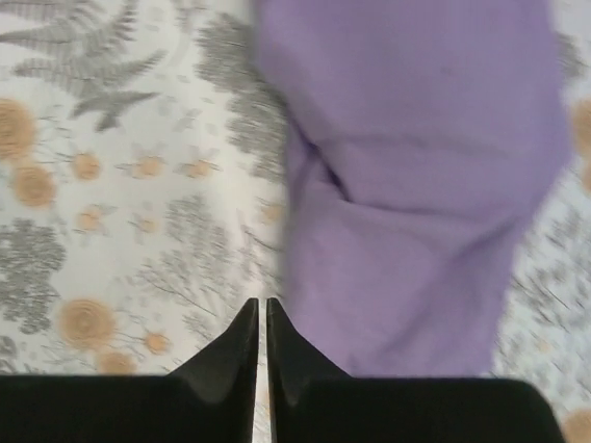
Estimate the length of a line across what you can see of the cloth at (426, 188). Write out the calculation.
True size ~ 18.8 cm
Endpoints: (289, 188), (549, 188)
Size in pixels = 549 - 289 = 260 px
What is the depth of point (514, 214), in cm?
28.5
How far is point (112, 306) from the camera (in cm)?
30.4
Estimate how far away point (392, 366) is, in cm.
31.2
